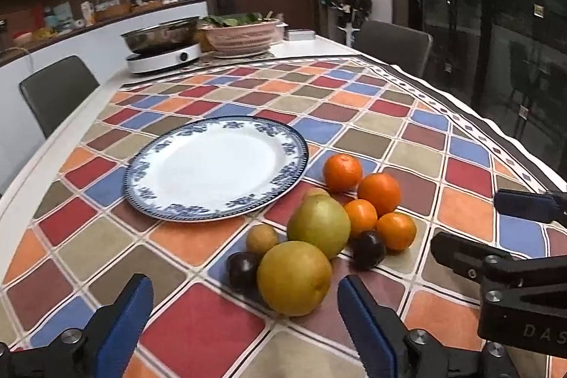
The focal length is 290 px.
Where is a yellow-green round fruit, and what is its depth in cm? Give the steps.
Location: (294, 274)
Opposite edges: (276, 311), (310, 244)
Size in pixels = sqrt((310 - 276)^2 + (311 - 244)^2) = 75 px
True size ≈ 4.8 cm
Distance from the camera = focal length * true size / size in pixels = 290 * 4.8 / 75 = 18.6 cm
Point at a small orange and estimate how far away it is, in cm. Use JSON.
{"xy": [342, 171], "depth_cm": 26.9}
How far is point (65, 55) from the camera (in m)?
1.326
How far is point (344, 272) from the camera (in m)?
0.213
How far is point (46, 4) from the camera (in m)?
1.536
